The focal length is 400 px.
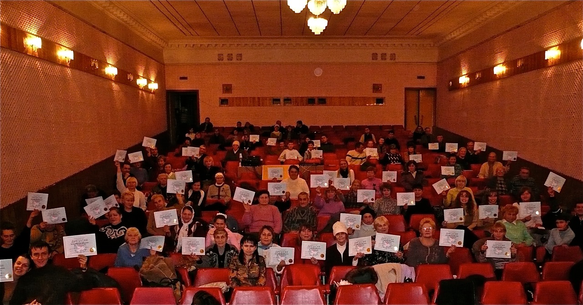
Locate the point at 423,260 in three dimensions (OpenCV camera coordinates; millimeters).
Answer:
(1548, 1269, 4730)

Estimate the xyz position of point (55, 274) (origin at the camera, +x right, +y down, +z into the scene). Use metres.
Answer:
(-2.27, 1.18, 3.88)

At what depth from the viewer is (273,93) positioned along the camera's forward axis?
15.3m

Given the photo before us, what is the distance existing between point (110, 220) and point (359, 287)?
352cm

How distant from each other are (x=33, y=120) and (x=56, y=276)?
3413 millimetres

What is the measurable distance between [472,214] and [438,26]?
8088 millimetres

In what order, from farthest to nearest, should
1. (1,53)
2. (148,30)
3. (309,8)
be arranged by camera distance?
(148,30) → (309,8) → (1,53)

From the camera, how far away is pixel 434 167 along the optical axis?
9.28 metres

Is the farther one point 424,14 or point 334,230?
point 424,14

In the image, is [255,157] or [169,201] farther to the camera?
[255,157]

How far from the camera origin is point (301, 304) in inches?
147

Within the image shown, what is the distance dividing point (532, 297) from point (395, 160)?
5.64 meters

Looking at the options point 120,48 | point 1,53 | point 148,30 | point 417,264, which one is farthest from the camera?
point 148,30

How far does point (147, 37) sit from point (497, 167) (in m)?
10.5

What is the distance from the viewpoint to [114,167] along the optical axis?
9.37m

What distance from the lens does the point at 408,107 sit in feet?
51.9

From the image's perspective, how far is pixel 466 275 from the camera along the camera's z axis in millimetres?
4336

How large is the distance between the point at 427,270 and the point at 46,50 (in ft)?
22.3

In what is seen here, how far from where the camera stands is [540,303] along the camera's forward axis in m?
3.86

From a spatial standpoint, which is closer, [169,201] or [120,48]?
[169,201]

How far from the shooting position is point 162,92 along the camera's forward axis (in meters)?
14.5

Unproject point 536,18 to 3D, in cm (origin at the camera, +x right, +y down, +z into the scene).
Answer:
(518, -283, 854)

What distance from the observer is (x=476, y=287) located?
4.05 m
